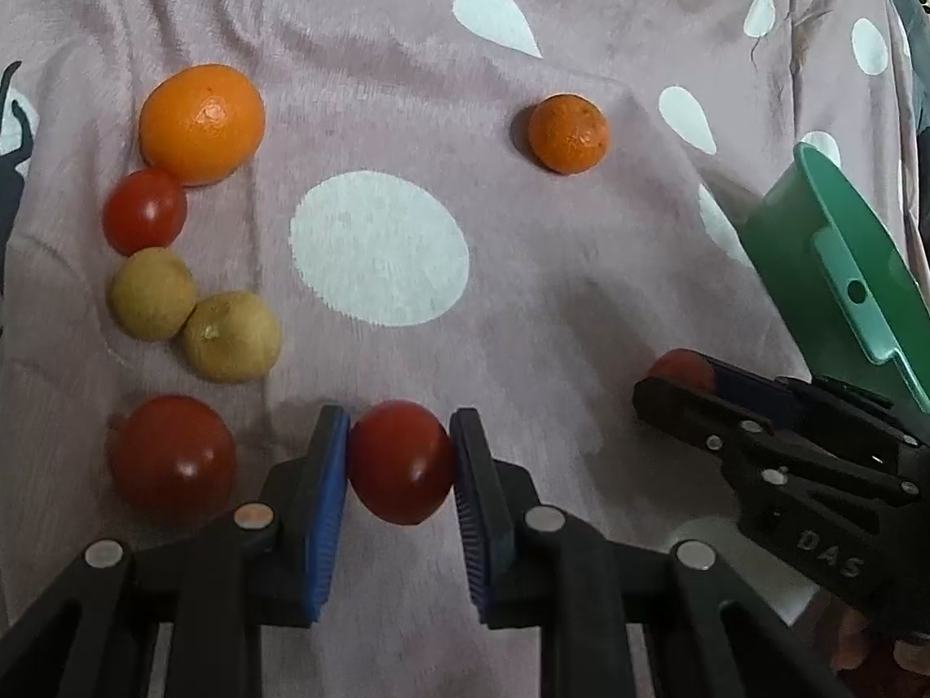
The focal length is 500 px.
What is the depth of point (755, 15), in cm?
34.0
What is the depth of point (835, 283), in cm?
15.7
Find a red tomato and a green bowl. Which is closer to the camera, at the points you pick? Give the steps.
Red tomato: pixel (402, 454), depth: about 10.4 cm
Green bowl: pixel (832, 270), depth: about 16.0 cm
Comparison: 10.4 < 16.0
Answer: red tomato
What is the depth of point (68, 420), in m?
0.09
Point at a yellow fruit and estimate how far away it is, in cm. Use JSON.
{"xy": [152, 289], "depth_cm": 11.9}
